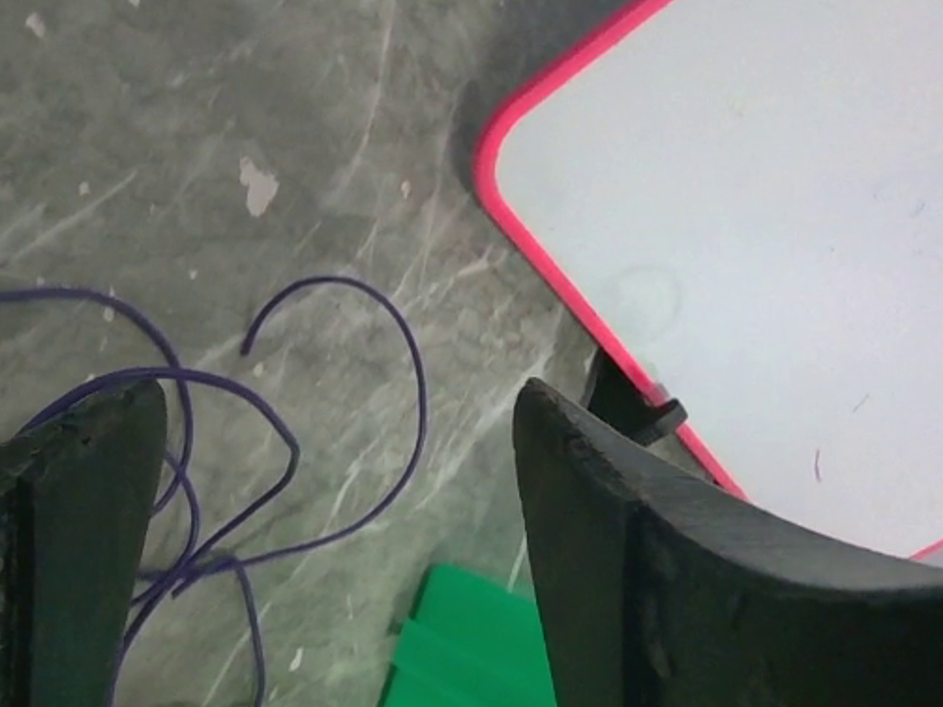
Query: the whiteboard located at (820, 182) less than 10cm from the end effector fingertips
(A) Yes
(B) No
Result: (B)
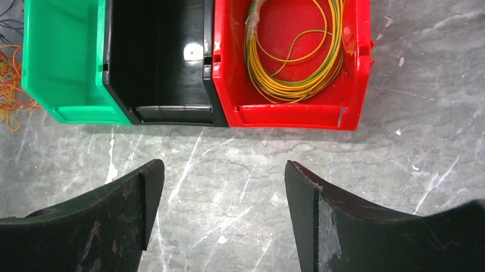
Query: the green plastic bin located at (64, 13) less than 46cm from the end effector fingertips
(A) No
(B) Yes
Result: (B)
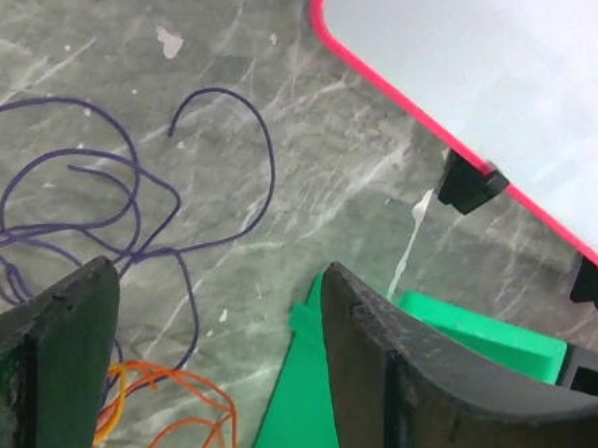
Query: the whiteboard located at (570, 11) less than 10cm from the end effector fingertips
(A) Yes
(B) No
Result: (B)
